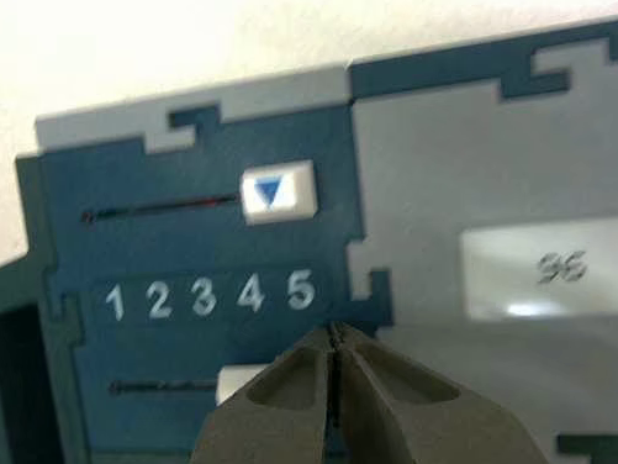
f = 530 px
What's the range from the camera to point (151, 78), in centimeters? Answer in a sentence.

Point (151, 78) sits about 24.3 centimeters away.

Measure the straight-line distance from point (484, 219) to point (151, 78). (Unit: centimeters) Tell me briefly.

Estimated: 17.2 centimeters.

Measure the straight-line distance from point (132, 116) to point (415, 189). (Unit: centimeters) Tell me briefly.

Approximately 8.4 centimeters.

How far is point (61, 368) from me, looking through this camera, in centimeters? Answer in a sentence.

It's 16.9 centimeters away.

Estimate how far from the lens point (484, 219) is. (Unit: centimeters) Tell me briefly.

13.7 centimeters, roughly.

distance camera point (415, 189)
(Unit: centimeters) Answer in a sentence.

It's roughly 14.0 centimeters from the lens.

How far is point (211, 390) from where the picture was taken, in centimeters? Tell me briefly.

Roughly 15.8 centimeters from the viewpoint.

What's the distance to point (132, 116) from the camera position, in centimeters? Tell me briefly.

Roughly 15.5 centimeters.

